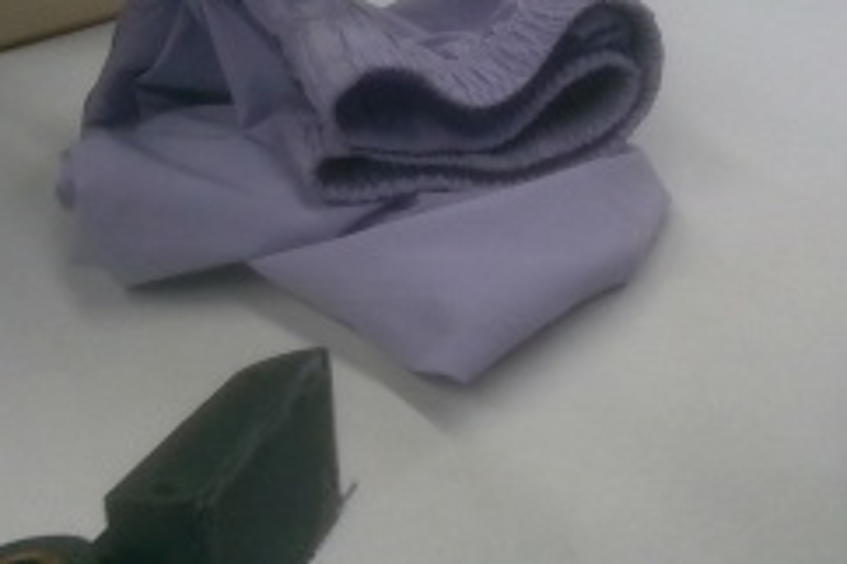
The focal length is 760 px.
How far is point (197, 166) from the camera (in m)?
0.24
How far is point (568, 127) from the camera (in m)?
0.26
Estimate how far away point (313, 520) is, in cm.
9.1
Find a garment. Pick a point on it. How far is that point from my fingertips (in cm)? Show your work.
Where the fingertips would meet: pixel (591, 388), depth ≈ 11.2 cm
Garment: pixel (386, 134), depth ≈ 23.3 cm
Forward = object depth − fingertip depth = 23.3 − 11.2 = 12.1 cm
Right of the fingertips ≈ -5.3 cm
Down from the fingertips ≈ -7.0 cm
Straight-line distance = √(forward² + right² + down²) = √(12.1² + (-5.3)² + (-7.0)²) = 14.9 cm
